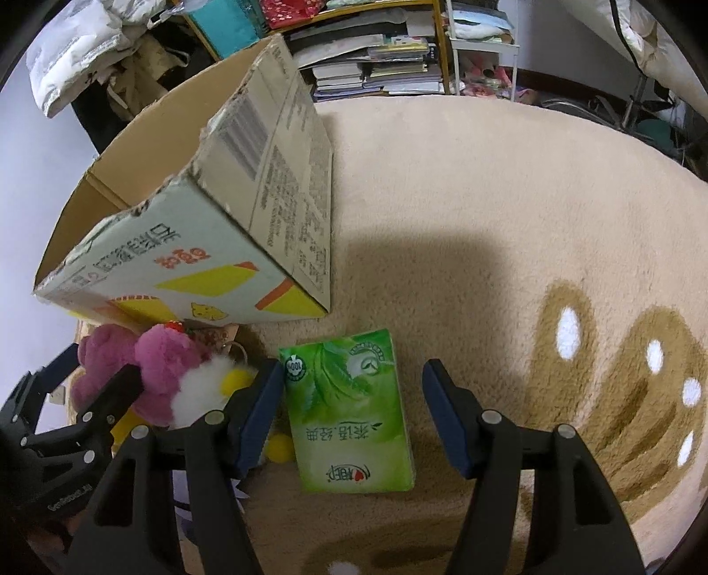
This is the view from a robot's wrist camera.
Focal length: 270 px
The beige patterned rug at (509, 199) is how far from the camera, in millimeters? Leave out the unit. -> 151
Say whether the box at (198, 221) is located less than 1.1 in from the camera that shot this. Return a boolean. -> False
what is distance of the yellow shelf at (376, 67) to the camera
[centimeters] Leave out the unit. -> 63.7
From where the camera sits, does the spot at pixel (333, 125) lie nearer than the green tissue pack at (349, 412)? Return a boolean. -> False
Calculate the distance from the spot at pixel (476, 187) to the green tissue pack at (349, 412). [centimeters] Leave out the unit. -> 15.7
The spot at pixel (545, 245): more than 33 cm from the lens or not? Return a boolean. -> False
